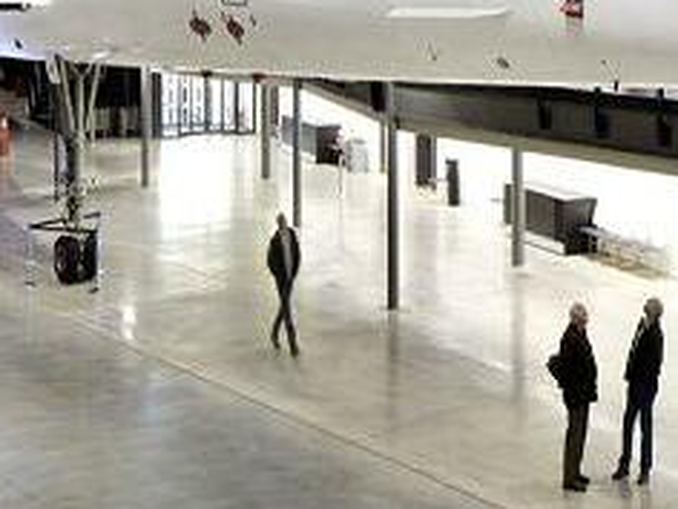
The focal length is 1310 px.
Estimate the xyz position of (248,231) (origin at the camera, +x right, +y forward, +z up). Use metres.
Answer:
(-1.41, 20.27, 0.36)

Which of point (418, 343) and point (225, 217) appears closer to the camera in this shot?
point (418, 343)

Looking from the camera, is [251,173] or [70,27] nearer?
[70,27]

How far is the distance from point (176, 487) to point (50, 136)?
2135 centimetres

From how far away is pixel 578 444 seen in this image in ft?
34.2

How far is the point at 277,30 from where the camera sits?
12538mm

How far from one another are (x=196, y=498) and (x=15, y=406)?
2.60m

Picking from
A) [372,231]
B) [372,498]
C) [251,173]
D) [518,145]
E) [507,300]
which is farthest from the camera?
[251,173]

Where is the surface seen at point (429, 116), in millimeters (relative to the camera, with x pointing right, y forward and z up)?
(1043, 15255, 1610)

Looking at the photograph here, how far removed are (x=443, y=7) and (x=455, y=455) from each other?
3.75 meters

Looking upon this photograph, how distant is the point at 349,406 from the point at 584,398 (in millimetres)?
2634

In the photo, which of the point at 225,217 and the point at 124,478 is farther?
the point at 225,217

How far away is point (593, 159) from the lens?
1326 cm

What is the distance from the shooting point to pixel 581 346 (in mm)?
10428

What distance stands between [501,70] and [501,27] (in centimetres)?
50

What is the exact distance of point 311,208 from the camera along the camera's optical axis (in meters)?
22.6

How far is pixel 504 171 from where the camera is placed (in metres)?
23.0

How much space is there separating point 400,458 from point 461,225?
430 inches

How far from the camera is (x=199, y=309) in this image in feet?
50.8

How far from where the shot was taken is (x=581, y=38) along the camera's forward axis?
10.3m

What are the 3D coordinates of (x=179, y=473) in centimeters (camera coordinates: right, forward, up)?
(-126, 1039, -171)

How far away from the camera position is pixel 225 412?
11.9 meters

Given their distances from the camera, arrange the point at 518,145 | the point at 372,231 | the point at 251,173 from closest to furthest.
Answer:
1. the point at 518,145
2. the point at 372,231
3. the point at 251,173
